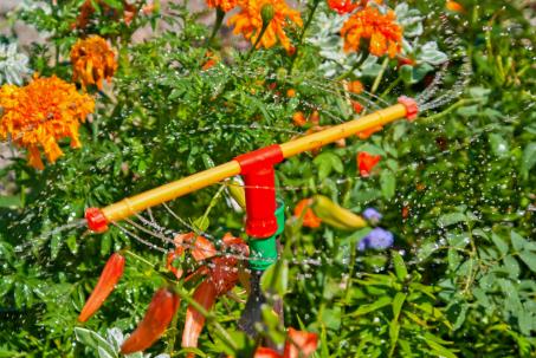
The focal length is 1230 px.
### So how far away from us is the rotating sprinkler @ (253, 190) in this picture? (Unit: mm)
997mm

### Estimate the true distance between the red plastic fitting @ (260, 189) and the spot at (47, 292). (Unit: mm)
404mm

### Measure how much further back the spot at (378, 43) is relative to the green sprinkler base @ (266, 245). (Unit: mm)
281mm

